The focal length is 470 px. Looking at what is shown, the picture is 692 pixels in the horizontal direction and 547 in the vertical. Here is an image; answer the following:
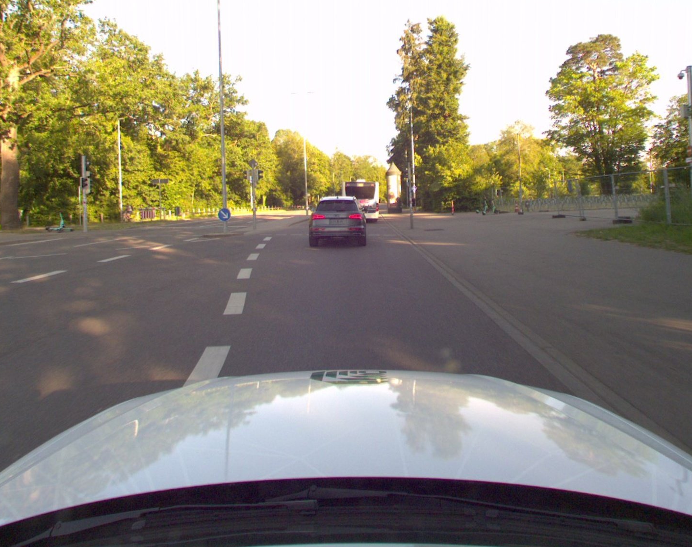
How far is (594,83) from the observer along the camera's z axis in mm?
54406

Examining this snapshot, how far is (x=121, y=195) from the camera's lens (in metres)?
47.7

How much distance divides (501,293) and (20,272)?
381 inches

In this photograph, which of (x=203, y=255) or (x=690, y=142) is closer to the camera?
(x=203, y=255)

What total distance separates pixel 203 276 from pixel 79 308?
276 cm

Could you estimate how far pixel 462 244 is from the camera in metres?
13.8

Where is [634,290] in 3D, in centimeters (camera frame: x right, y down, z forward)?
(403, 21, 671)

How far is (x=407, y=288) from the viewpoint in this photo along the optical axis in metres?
7.70

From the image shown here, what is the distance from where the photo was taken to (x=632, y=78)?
57.6 meters

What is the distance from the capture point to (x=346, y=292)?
7.53 metres

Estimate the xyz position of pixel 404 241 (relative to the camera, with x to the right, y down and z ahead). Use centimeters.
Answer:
(195, -109, 1575)

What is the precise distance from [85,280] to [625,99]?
61624mm

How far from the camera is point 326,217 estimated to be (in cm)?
1427

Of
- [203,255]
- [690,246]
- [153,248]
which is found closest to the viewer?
[690,246]

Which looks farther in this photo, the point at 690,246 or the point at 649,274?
the point at 690,246

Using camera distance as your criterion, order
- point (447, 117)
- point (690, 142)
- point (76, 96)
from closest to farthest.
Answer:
point (690, 142)
point (76, 96)
point (447, 117)

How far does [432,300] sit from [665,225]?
11655 millimetres

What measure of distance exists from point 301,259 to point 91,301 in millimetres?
5295

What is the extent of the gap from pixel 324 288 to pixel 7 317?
4.37 meters

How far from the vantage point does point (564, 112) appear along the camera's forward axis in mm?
58506

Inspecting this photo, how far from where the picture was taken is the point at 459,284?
26.2ft

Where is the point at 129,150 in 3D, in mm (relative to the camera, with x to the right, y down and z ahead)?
(-24678, -13761, 51212)

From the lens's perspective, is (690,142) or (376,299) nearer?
(376,299)
